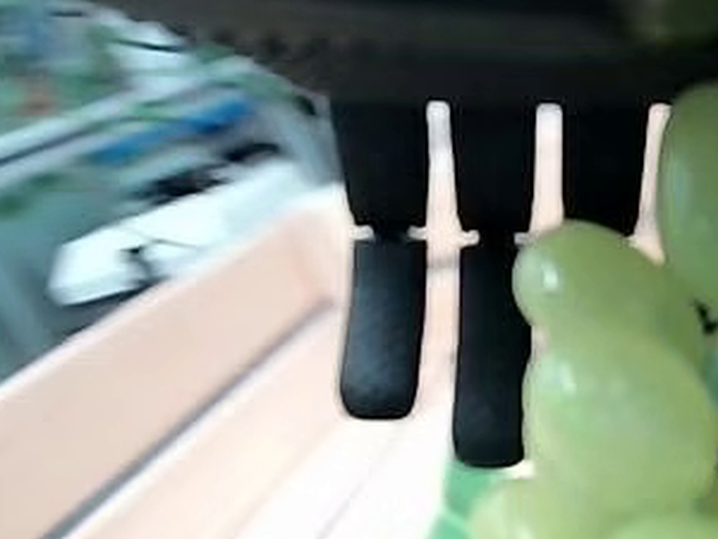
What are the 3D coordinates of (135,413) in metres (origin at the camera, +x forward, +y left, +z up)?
(0.373, 0.101, -0.068)

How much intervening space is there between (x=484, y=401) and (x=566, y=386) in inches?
1.17

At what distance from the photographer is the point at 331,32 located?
75 millimetres

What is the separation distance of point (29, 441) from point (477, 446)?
0.943 feet

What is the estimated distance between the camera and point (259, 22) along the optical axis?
7.5cm

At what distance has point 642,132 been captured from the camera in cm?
8.2

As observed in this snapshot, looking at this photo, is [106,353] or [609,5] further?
[106,353]

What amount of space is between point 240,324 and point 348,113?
0.339 metres

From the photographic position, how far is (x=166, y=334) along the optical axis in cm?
39.9

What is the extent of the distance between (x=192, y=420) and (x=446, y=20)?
0.347 m

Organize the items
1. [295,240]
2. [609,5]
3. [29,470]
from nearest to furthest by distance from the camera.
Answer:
1. [609,5]
2. [29,470]
3. [295,240]

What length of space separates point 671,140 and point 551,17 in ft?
0.064

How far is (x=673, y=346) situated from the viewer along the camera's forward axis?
0.073m

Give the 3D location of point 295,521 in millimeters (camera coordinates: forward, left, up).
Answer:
(347, 29, -117)

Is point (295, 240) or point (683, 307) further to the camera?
point (295, 240)

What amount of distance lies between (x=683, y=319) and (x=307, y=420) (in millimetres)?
368

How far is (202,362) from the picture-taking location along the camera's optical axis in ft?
1.326

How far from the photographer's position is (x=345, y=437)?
1.314 feet

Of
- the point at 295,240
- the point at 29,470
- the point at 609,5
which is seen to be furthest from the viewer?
the point at 295,240

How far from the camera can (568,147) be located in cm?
8.6

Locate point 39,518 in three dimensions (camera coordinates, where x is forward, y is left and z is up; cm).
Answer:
(33.3, 12.8, -10.4)

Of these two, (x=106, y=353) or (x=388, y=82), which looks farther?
(x=106, y=353)

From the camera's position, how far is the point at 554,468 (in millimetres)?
76
